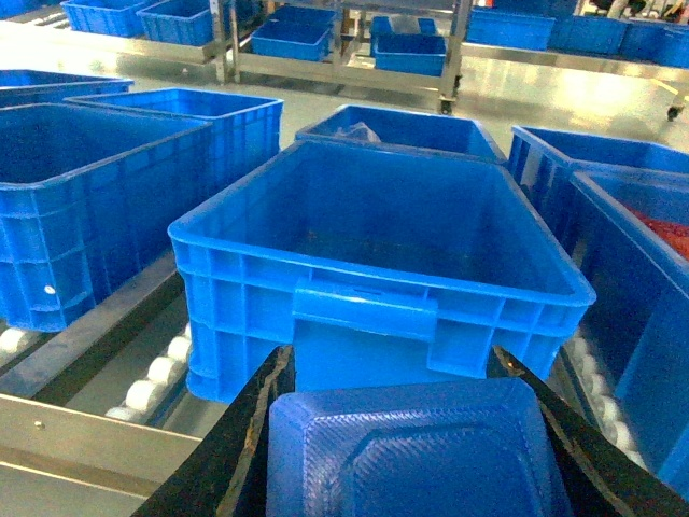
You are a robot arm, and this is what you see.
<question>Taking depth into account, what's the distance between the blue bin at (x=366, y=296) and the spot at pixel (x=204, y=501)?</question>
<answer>Approximately 247 mm</answer>
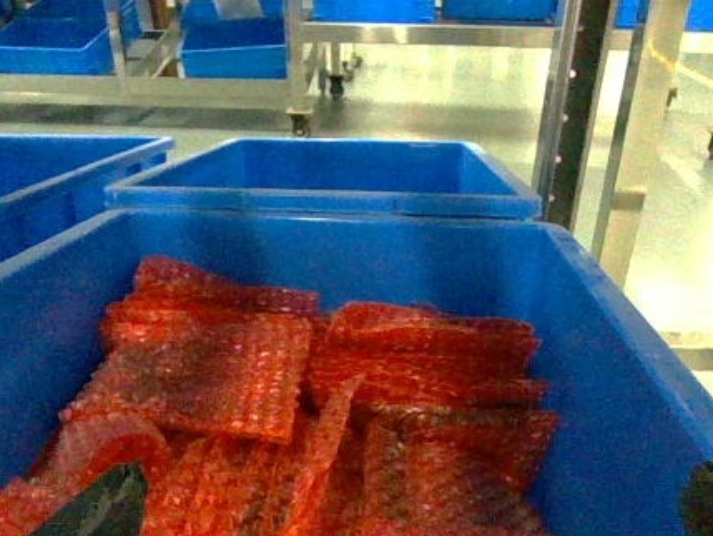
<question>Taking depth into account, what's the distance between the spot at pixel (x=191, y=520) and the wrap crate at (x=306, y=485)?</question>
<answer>Approximately 55 mm</answer>
